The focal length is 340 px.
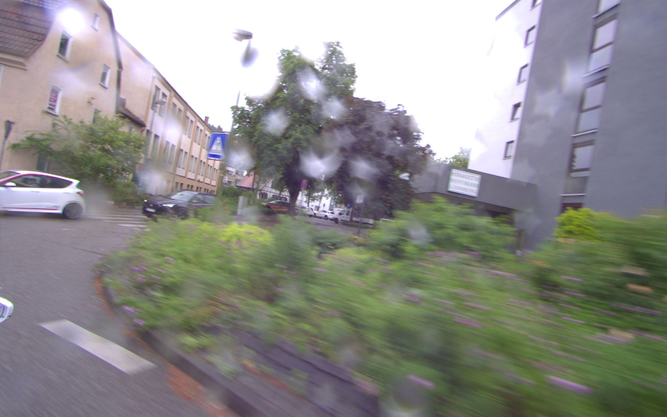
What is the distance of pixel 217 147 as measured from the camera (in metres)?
10.2

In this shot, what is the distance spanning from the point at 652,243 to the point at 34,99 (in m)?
22.0

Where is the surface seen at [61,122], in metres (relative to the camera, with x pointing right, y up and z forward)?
(-13.57, 4.56, 17.02)

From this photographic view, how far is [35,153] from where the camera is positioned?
16695 mm

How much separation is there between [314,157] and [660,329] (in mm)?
27545

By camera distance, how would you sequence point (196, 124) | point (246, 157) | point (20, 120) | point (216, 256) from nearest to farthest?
point (216, 256), point (20, 120), point (246, 157), point (196, 124)

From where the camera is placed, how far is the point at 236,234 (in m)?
7.99

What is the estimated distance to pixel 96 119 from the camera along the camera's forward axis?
19.3 metres

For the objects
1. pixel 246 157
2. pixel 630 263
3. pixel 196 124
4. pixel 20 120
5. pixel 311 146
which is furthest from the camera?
pixel 196 124

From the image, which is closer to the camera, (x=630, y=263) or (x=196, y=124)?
(x=630, y=263)

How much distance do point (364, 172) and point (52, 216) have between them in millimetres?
11723

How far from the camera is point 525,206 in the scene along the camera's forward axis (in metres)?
17.8

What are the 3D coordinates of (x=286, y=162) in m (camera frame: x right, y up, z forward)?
(-3.85, 4.15, 26.85)

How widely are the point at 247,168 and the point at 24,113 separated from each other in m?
17.5

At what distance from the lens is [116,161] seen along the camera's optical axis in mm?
18489

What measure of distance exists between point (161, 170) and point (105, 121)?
15.7 metres

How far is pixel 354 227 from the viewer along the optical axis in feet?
144

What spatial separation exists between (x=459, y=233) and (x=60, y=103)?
70.5ft

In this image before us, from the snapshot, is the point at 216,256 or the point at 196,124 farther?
the point at 196,124

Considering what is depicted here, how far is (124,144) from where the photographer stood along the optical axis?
18708 millimetres

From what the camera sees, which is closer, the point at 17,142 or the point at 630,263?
the point at 630,263

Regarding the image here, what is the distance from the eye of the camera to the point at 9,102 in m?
15.3

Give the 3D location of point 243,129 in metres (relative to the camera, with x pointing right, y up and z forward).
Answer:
(-7.93, 7.33, 29.58)
